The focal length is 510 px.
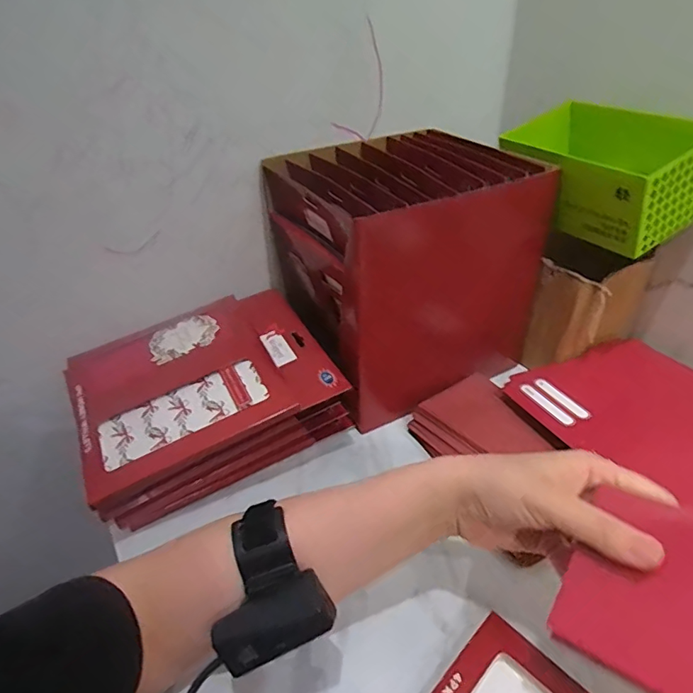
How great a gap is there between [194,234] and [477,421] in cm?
36.1

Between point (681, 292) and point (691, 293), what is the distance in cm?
1.0

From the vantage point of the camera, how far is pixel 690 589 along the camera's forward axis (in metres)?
0.263

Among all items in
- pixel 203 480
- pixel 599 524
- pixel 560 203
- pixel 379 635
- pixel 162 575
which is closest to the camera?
pixel 599 524

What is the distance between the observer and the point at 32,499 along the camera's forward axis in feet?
2.017

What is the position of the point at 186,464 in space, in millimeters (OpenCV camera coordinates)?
(-136, 101, 433)

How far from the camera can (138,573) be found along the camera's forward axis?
33.7 centimetres

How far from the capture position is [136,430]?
442 millimetres

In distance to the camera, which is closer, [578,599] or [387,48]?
[578,599]

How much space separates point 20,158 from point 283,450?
0.393 metres

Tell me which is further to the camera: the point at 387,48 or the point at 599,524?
the point at 387,48

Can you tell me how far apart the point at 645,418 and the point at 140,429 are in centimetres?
46.6

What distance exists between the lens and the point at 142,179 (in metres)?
0.541

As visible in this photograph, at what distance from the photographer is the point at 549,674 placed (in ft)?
1.137

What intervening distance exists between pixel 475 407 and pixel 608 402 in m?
0.129

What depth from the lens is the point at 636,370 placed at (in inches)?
21.53

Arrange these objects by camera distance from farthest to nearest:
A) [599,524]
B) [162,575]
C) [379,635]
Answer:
[379,635] → [162,575] → [599,524]

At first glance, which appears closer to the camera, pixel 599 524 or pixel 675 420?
pixel 599 524

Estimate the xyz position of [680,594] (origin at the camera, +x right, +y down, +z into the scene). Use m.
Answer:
(0.173, 0.129, 0.264)

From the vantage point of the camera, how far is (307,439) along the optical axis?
519mm

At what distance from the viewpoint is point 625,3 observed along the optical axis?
1.701 feet

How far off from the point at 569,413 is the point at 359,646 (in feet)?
0.949

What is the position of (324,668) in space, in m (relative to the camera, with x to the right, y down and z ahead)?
(-0.016, 0.229, 0.361)
